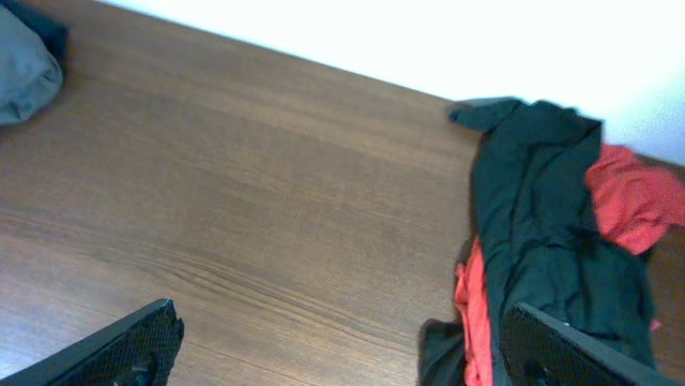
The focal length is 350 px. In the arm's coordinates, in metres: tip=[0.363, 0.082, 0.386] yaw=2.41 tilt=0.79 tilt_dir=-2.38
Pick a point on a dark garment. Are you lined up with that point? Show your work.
Dark garment: pixel (443, 359)
Going straight down, the gripper lands at: (317, 320)
Error right in the image ≈ 0.166 m
Error up in the image ≈ -0.047 m
Image right, in the arm's axes = (cos(yaw), sin(yaw)) = (cos(2.41), sin(2.41)) = (-0.744, 0.668)
Image up, in the arm's axes = (-sin(yaw), cos(yaw)) = (-0.668, -0.744)
Move = error right × image right + error up × image up = 0.166 × (-0.744, 0.668) + (-0.047) × (-0.668, -0.744) = (-0.092, 0.146) m
Target = tip + move = (0.363, 0.082) + (-0.092, 0.146) = (0.271, 0.228) m
Length of the move = √((-0.092)² + 0.146²) = 0.173 m
Lined up (within 0.02 m)? 0.173 ≥ 0.02, so no
